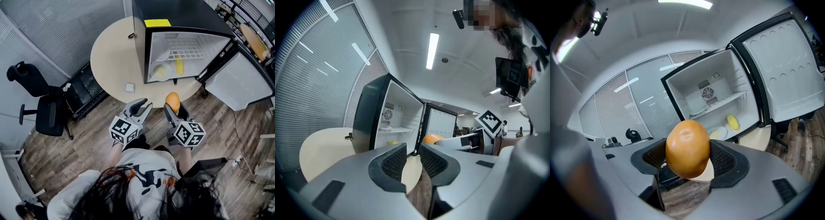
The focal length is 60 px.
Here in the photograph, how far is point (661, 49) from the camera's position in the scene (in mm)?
1283

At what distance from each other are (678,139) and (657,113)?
1245 millimetres

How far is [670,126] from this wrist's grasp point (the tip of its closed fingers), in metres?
1.205

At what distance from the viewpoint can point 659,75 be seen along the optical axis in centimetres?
124.1

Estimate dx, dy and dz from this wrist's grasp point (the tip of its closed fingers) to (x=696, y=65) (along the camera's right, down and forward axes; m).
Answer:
(0.045, -0.256, 0.163)

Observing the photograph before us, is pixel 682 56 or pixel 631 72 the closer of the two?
pixel 631 72

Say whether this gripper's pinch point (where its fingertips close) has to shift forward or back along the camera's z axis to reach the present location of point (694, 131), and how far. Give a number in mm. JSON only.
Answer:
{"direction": "back", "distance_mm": 29}

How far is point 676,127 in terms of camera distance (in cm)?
8.8

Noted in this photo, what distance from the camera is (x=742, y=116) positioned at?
36.4 centimetres

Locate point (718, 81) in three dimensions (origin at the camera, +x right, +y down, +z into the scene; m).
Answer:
(0.222, -0.197, 0.435)

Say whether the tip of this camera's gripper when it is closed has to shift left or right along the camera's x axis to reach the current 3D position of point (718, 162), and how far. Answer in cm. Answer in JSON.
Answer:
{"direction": "right", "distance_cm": 4.1}

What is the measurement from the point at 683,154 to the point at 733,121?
0.371 metres

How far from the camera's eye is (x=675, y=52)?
1.374 meters

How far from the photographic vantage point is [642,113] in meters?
1.088

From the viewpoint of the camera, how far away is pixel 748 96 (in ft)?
0.901

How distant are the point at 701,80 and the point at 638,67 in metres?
1.549

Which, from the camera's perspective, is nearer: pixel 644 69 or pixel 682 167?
pixel 682 167

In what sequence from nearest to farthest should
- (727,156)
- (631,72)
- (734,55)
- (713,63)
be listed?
(727,156) → (734,55) → (713,63) → (631,72)

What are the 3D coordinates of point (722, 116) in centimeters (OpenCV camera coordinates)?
(26.9, 6.3, 46.7)

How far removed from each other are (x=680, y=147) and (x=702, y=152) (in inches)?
1.06

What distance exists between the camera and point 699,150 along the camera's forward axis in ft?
0.215

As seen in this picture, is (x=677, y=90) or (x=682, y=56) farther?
(x=682, y=56)

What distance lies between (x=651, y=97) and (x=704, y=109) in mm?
1176

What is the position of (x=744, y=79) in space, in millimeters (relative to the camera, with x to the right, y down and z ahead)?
(281, -148, 251)

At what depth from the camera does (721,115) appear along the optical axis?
46.7cm

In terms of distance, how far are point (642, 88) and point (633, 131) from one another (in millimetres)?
847

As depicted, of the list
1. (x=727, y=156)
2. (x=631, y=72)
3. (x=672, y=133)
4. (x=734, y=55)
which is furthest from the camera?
(x=631, y=72)
